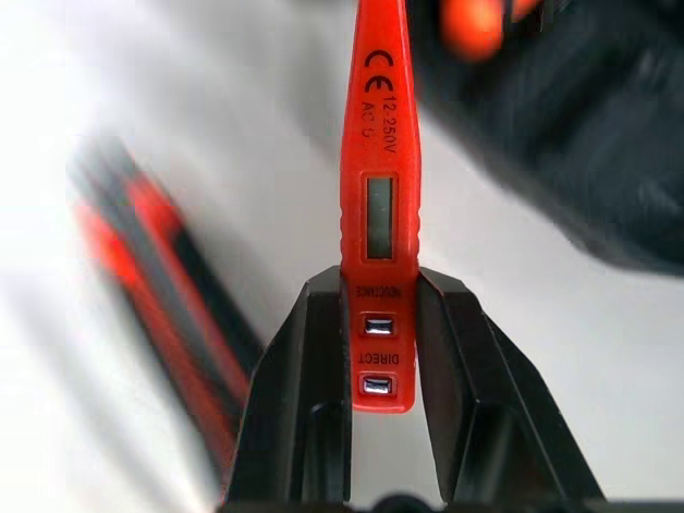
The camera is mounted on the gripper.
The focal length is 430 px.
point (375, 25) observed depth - 8 cm
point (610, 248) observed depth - 13 cm
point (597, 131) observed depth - 13 cm
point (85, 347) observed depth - 14 cm
